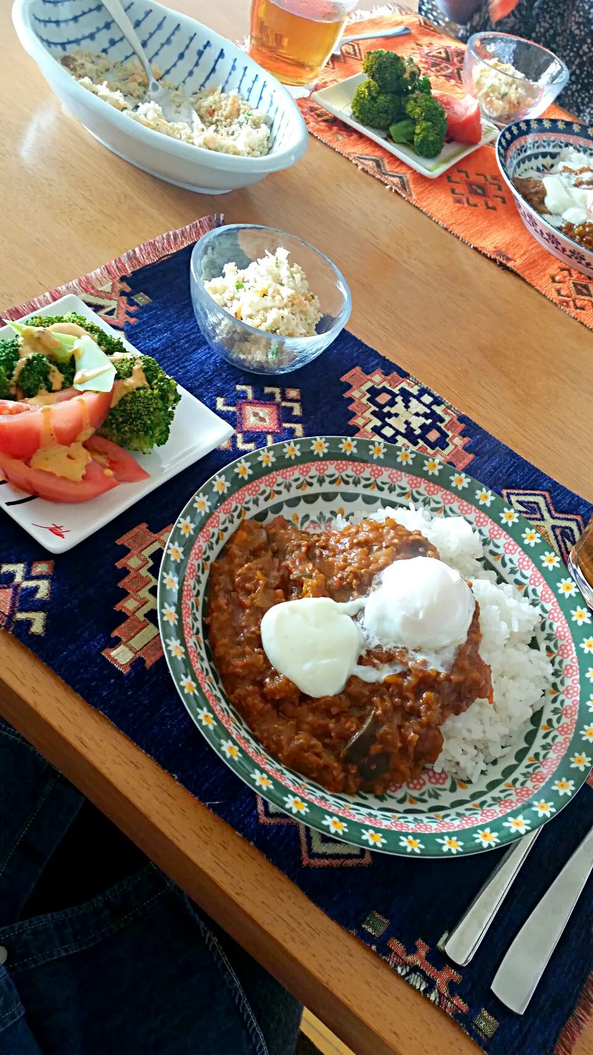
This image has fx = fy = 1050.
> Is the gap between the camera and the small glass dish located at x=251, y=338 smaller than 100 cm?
Yes.
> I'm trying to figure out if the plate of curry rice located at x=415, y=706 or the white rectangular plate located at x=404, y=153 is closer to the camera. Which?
The plate of curry rice, I think.
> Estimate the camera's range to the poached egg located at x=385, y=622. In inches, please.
Roughly 19.9 in.
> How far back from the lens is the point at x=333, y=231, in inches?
The depth is 29.9 in.
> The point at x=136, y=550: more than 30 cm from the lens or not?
Yes.
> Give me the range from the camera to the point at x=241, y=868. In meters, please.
It's 0.457 m away.
